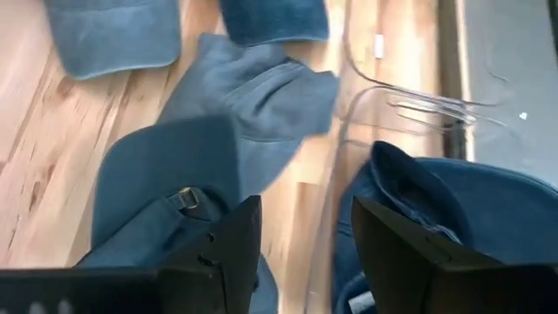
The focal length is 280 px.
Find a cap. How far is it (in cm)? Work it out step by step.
Position in the image: (262, 21)
Edges: (225, 22), (327, 22)
Span in pixels = 327 − 225 = 102 px
Real span ≈ 13.3 cm
Distance from the camera = focal length × real span / span in pixels = 280 × 13.3 / 102 = 36.5 cm
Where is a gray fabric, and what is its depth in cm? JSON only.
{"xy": [115, 35], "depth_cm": 30.7}
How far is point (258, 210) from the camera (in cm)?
9.5
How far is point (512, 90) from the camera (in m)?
0.385
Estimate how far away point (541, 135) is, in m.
0.367
